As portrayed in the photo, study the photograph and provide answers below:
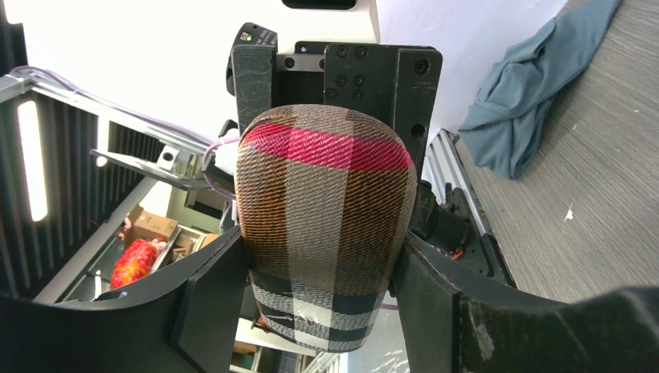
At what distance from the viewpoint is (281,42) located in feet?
0.626

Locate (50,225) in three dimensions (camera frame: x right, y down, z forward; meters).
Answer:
(-2.812, 0.359, 3.404)

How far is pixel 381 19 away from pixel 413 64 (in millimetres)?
545

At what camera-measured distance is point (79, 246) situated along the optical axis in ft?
13.254

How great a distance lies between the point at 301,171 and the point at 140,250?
468.6cm

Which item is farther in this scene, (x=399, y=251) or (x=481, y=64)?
(x=481, y=64)

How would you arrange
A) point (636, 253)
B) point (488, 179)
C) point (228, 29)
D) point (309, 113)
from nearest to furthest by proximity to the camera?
1. point (309, 113)
2. point (636, 253)
3. point (488, 179)
4. point (228, 29)

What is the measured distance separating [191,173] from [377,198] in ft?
2.830

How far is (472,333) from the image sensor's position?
67 millimetres

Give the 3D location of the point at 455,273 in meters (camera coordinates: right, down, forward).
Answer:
(0.035, 0.022, 0.089)

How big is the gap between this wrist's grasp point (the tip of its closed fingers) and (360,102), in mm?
81

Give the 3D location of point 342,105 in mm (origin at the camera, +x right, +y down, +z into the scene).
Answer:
(9, -48, 189)

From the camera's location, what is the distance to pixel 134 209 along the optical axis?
4298 millimetres

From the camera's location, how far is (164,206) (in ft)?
14.627

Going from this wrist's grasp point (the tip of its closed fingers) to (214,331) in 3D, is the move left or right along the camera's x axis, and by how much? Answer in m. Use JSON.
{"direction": "left", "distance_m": 0.030}

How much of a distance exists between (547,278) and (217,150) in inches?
18.11

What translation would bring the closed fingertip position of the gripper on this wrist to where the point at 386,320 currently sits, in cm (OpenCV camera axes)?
(12.5, 24.2, 52.1)

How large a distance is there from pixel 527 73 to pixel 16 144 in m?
3.466

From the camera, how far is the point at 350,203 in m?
0.102

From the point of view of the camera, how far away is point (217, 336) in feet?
0.338

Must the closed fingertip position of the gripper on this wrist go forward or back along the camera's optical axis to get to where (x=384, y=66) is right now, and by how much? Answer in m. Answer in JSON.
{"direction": "forward", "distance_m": 0.030}

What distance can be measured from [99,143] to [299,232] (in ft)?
14.464

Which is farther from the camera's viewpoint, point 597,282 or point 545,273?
point 545,273

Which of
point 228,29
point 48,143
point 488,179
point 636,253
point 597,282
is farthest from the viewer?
point 48,143

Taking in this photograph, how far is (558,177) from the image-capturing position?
41.9cm

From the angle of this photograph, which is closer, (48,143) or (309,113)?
(309,113)

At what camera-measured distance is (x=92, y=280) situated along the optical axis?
3.938m
